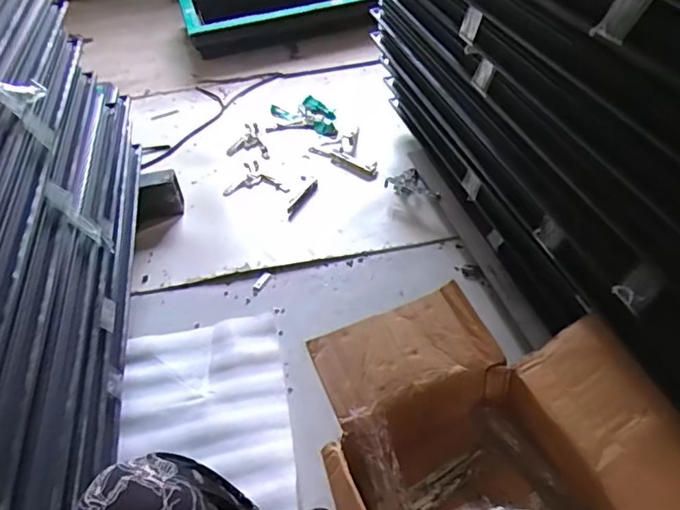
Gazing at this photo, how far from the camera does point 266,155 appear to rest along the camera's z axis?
1507 mm

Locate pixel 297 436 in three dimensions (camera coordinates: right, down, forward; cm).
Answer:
(-6.9, 29.8, 89.3)

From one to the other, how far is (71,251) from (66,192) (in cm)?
10.5

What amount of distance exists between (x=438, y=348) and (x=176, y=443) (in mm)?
453

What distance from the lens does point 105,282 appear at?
894mm

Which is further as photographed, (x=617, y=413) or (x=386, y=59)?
(x=386, y=59)

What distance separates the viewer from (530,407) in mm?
796

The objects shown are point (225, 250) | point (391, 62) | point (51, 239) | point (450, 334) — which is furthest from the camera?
point (391, 62)

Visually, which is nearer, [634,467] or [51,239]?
[634,467]

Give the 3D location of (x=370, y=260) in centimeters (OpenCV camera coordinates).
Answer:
(6.7, 1.1, 119.6)

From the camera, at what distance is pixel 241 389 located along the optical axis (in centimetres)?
98.1

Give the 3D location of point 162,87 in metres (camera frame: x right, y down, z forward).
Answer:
(-0.636, -0.601, 1.957)

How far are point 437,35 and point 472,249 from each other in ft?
1.431

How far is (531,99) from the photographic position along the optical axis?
798mm

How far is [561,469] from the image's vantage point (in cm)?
74.9

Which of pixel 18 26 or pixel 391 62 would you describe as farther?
pixel 391 62

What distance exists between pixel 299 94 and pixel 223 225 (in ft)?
2.056

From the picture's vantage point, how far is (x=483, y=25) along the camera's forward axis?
875 mm

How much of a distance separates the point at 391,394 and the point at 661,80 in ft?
1.671

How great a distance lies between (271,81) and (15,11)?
102.8cm

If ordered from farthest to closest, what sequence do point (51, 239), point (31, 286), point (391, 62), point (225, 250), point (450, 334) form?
point (391, 62) → point (225, 250) → point (450, 334) → point (51, 239) → point (31, 286)

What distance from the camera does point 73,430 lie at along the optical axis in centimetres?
64.7

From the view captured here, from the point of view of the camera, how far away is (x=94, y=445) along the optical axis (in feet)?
2.317
